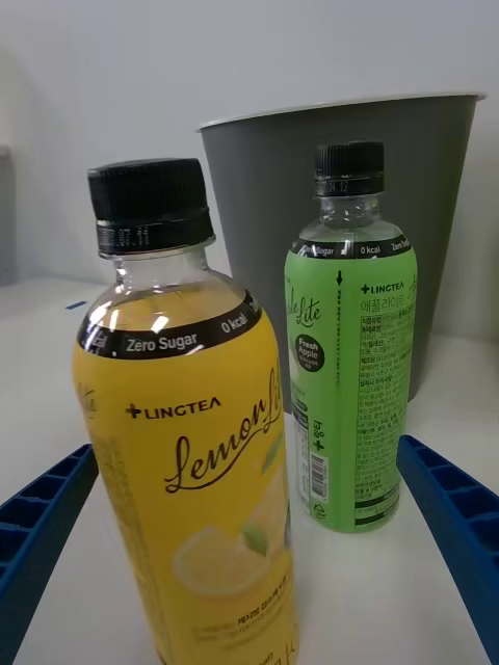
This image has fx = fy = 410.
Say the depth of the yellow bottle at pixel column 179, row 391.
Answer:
Maybe 10.0 cm.
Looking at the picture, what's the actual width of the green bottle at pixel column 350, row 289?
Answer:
About 5.9 cm.
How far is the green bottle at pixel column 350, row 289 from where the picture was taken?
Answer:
17.3 cm or so.
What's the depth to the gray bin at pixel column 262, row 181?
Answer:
26.2 cm from the camera.
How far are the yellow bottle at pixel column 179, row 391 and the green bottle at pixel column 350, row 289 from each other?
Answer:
Approximately 10.0 cm.
